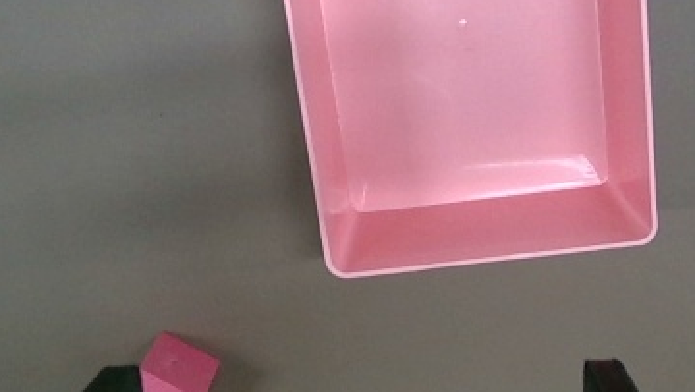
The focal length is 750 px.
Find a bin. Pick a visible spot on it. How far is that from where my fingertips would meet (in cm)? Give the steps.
Where the fingertips would meet: pixel (364, 371), depth ~ 16.4 cm
Bin: pixel (622, 0), depth ~ 53.2 cm
Forward = object depth - fingertip depth = 53.2 - 16.4 = 36.8 cm
Right of the fingertips ~ 15.9 cm
Down from the fingertips ~ -13.0 cm
Distance = sqrt(forward**2 + right**2 + down**2) = sqrt(36.8**2 + 15.9**2 + (-13.0)**2) = 42.1 cm
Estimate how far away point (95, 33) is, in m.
0.607
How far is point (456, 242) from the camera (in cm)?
57.4
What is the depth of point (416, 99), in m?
0.616
